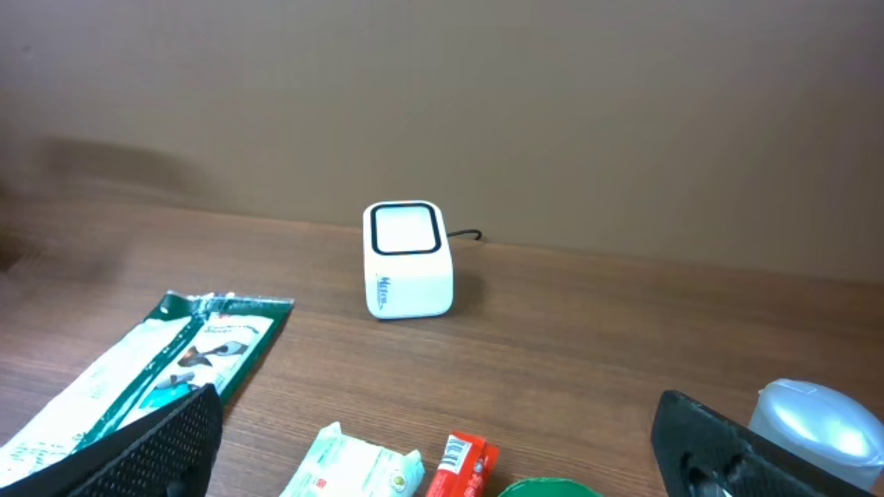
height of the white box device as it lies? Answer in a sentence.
It stands 88 mm high.
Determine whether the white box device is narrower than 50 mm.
no
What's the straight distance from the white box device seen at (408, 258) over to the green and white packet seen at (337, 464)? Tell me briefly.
approx 221 mm
